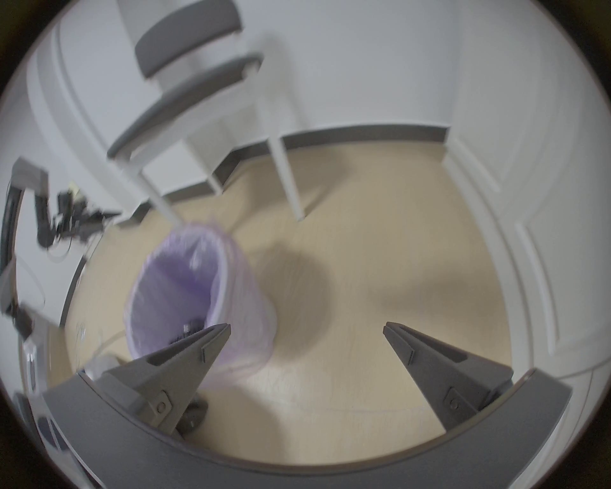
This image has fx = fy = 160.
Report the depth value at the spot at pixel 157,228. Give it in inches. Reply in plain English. In this image, the depth of the spot at pixel 157,228 is roughly 30.3 inches.
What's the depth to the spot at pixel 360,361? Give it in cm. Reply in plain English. Relative to the camera, the spot at pixel 360,361 sits at a depth of 28.6 centimetres.
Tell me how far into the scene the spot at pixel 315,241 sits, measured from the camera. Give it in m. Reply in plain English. The camera is separated from the spot at pixel 315,241 by 0.471 metres.
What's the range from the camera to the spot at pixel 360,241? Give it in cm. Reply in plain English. The spot at pixel 360,241 lies at roughly 43.8 centimetres from the camera.
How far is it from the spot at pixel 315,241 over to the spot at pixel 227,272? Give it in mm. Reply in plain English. From the spot at pixel 315,241 to the spot at pixel 227,272 it is 315 millimetres.
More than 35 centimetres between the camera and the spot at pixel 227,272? No.
